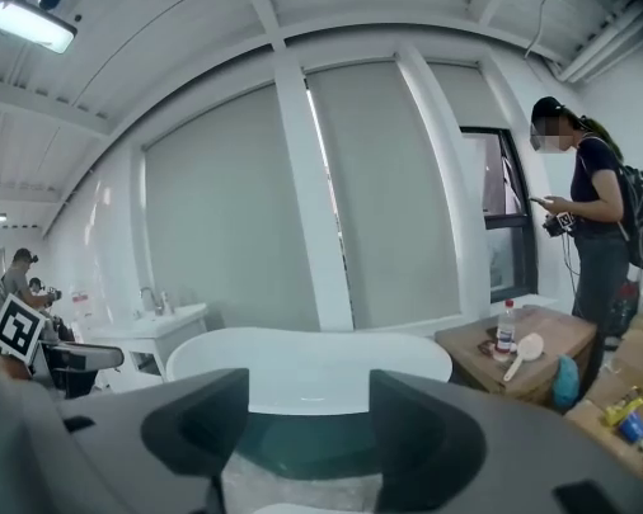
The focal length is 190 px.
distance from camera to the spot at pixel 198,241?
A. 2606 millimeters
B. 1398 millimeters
B

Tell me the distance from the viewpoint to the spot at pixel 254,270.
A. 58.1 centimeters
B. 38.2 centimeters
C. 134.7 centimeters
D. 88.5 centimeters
C

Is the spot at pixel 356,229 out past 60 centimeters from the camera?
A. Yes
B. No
A

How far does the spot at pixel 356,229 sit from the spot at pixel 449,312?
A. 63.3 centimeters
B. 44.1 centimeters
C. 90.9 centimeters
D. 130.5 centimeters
C

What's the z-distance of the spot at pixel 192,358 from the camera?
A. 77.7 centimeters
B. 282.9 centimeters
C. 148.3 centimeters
A

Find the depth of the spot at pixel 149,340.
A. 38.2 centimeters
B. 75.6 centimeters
B

